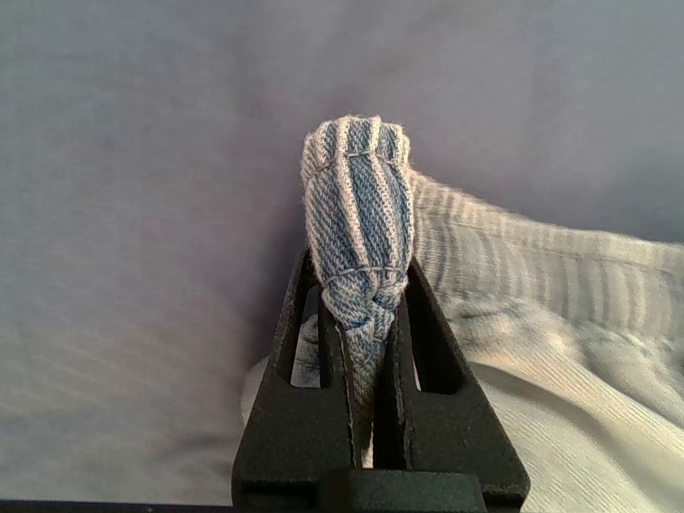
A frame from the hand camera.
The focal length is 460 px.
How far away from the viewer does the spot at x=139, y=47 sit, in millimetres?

It's 150 millimetres away.

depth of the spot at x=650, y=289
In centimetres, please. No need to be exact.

Its depth is about 18 centimetres.

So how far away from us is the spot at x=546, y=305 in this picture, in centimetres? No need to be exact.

Approximately 17 centimetres.

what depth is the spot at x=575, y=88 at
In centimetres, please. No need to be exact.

About 20 centimetres.

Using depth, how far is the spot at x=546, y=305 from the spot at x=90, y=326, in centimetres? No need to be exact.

It's about 16 centimetres.

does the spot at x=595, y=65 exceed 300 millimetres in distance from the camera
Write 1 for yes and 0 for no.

0

